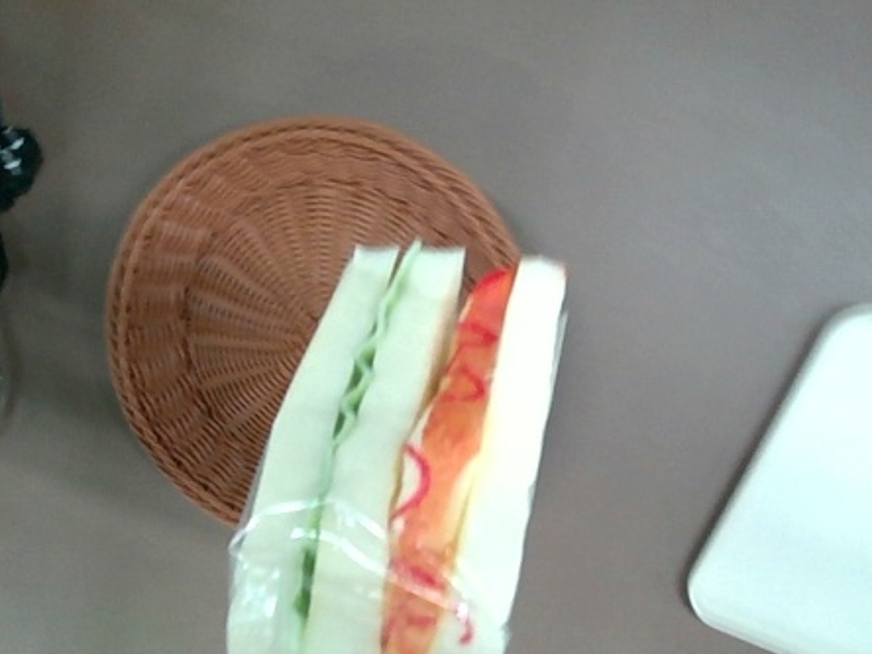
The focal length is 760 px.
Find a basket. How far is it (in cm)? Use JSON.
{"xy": [218, 321], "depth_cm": 55.8}
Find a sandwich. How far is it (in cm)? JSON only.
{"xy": [395, 541], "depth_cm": 13.7}
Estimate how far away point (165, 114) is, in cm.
53.2
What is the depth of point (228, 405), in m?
0.575
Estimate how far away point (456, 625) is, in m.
0.132
